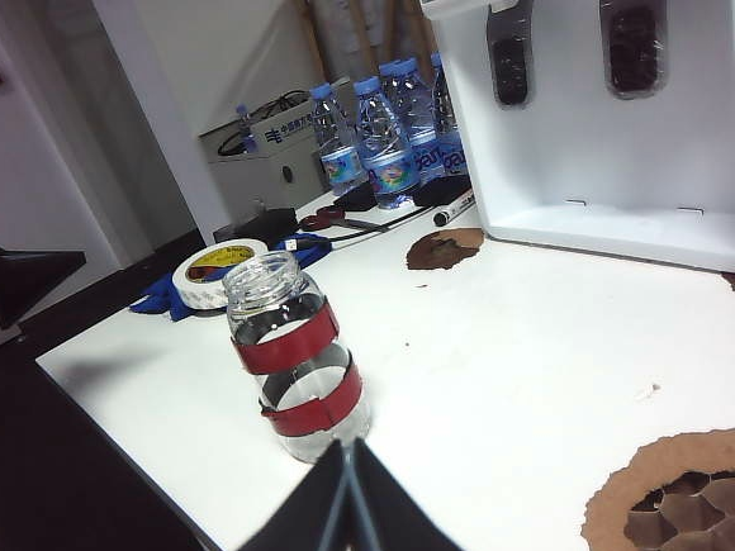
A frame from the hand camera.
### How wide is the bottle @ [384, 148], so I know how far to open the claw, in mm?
roughly 63 mm

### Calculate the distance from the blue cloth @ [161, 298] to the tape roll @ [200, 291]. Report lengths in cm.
roughly 12.3 cm

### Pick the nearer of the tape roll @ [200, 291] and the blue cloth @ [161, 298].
the tape roll

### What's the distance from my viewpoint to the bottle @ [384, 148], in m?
roughly 0.734 m

